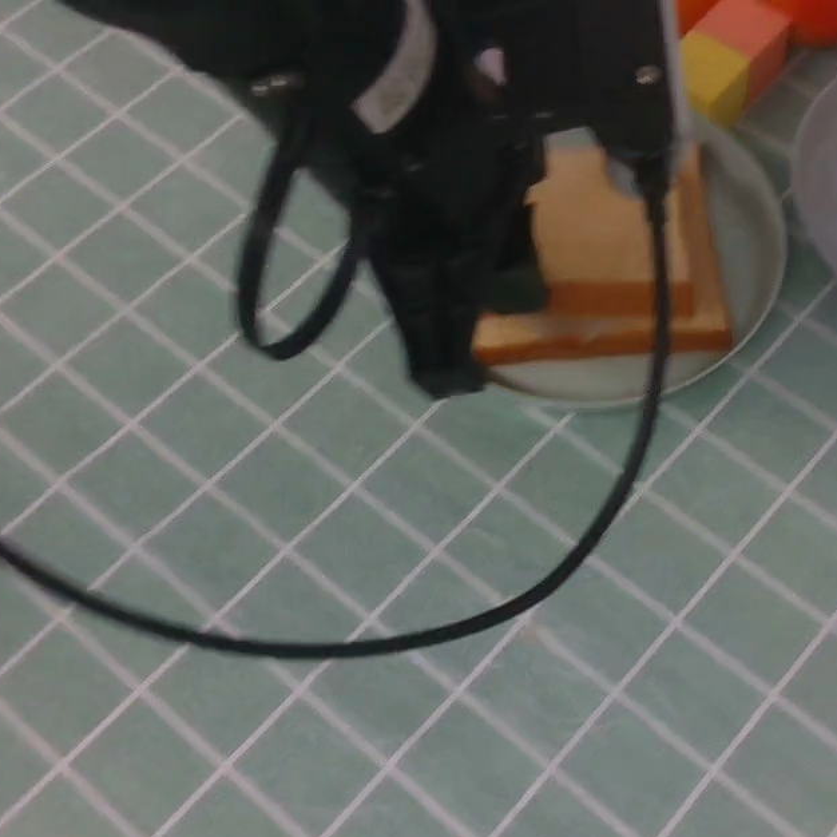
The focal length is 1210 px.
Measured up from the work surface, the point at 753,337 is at 0.0cm.
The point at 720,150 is 1.8cm above the work surface.
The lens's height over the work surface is 46.7cm.
